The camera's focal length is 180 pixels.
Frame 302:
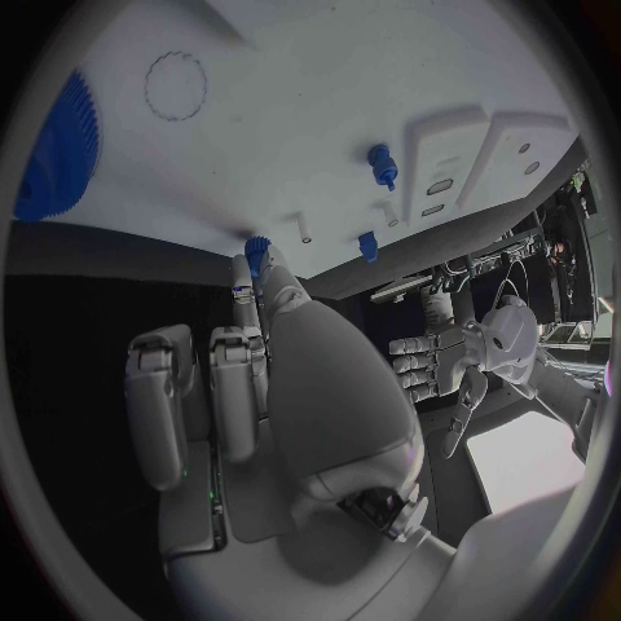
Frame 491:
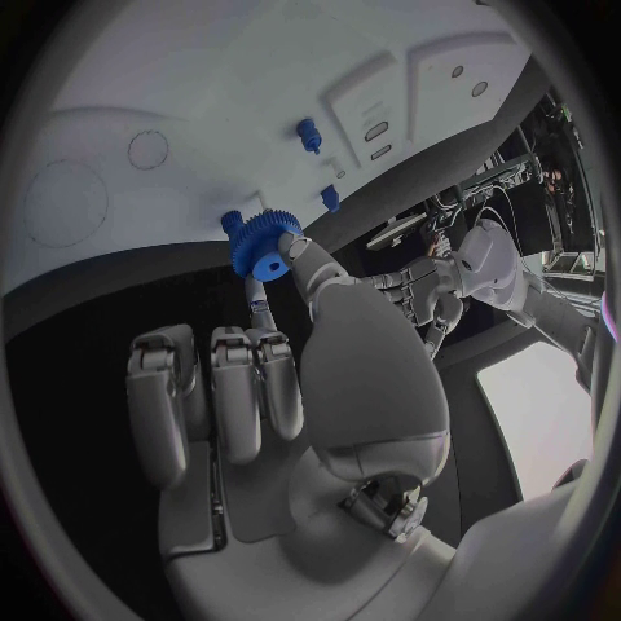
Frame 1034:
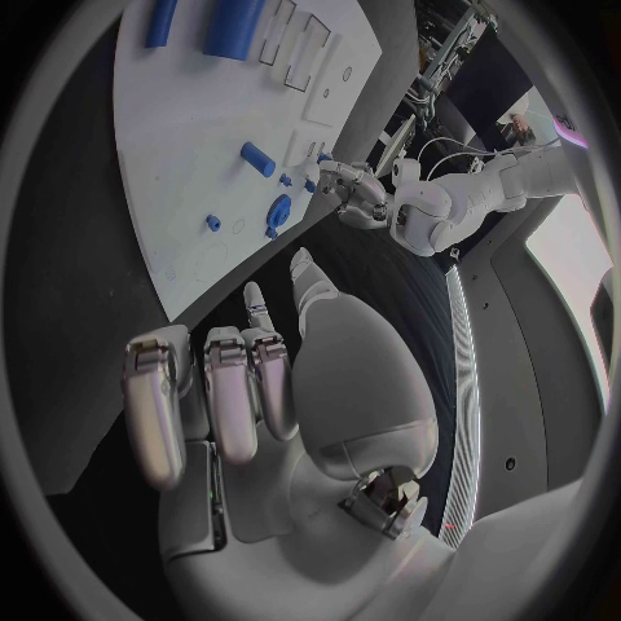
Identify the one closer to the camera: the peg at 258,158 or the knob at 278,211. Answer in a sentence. Weighing the peg at 258,158 against the knob at 278,211 for camera distance, the nearer is the peg.
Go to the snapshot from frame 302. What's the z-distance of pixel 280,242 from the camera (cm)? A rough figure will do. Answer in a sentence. Pixel 280,242 is at a depth of 16 centimeters.
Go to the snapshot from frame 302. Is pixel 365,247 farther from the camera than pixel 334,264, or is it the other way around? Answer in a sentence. Between pixel 365,247 and pixel 334,264, the one lying at greater depth is pixel 334,264.
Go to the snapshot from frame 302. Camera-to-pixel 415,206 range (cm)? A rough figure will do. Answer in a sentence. Pixel 415,206 sits 14 centimeters from the camera.
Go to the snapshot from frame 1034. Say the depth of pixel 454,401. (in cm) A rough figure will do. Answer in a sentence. The depth of pixel 454,401 is 120 centimeters.
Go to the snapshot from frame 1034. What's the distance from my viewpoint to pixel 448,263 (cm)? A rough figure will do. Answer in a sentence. By my estimate, pixel 448,263 is 253 centimeters from the camera.
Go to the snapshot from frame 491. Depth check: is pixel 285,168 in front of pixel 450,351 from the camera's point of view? Yes
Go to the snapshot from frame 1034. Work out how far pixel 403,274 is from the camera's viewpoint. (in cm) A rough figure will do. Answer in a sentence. By my estimate, pixel 403,274 is 153 centimeters from the camera.
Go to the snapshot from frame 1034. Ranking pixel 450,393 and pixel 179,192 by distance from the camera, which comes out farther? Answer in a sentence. Checking pixel 450,393 against pixel 179,192, the farther from the camera turns out to be pixel 450,393.
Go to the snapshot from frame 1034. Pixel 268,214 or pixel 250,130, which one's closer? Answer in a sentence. Of the two, pixel 250,130 and pixel 268,214, the one nearest the camera is pixel 250,130.
